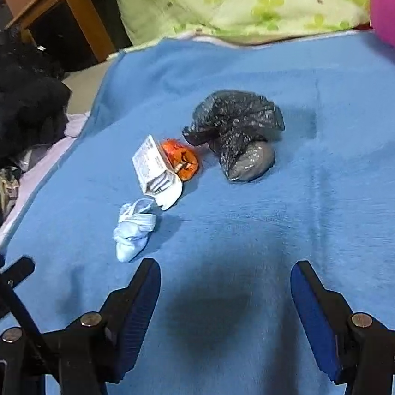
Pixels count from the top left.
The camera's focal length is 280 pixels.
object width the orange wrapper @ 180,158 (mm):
34
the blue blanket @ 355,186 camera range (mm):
244
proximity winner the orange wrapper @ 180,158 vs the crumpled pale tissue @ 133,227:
crumpled pale tissue
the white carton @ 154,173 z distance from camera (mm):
329
